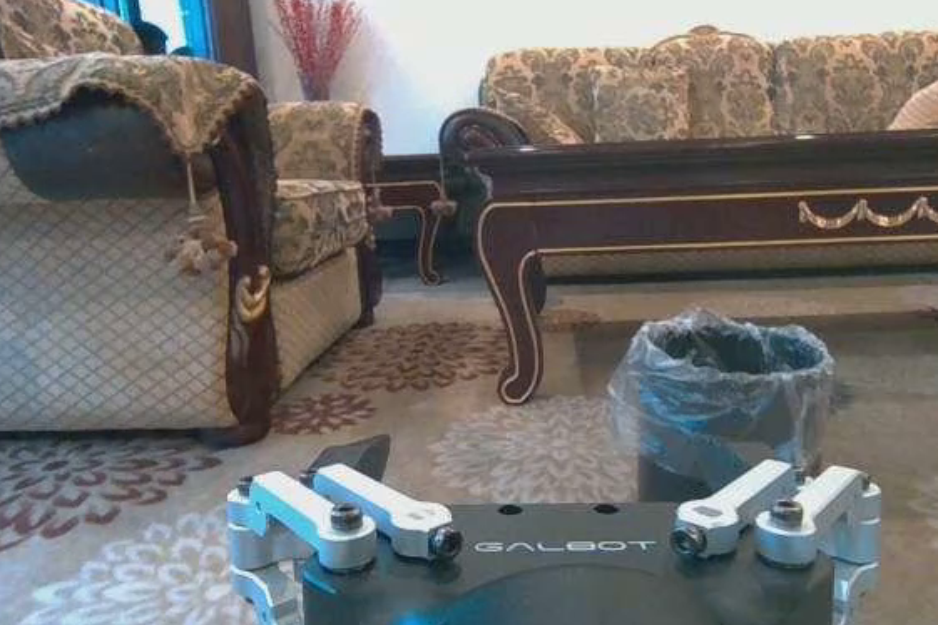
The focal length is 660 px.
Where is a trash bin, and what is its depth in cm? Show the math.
Pixel: (716, 395)
Edges: (613, 424), (833, 371)
Size in the image = √((833 - 613)² + (424 - 371)²) = 226 px
True size ≈ 25.3 cm
Depth = focal length × true size / size in the image = 660 × 25.3 / 226 = 73.9 cm
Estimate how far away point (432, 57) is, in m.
3.193
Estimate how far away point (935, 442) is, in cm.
109.1
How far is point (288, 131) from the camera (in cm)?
184.6
